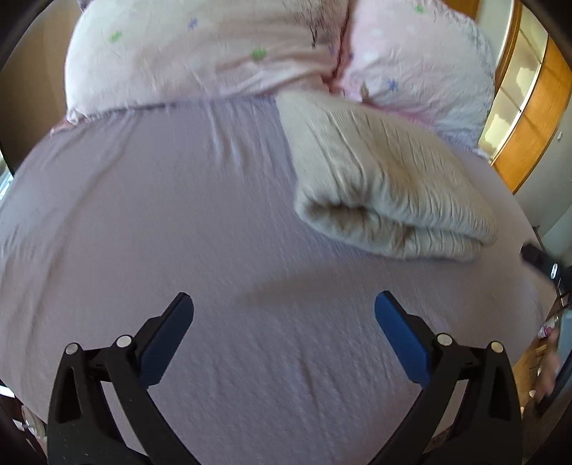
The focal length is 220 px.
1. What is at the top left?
It is a white pillow with a faint pattern.
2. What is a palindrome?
It is a word or phrase that reads the same forwards and backwards.
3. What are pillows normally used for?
They support the head while someone sleeps or rests.
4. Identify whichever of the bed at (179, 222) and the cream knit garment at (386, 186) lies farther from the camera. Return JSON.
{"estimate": "bed"}
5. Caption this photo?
Gripper above a neatly made bed
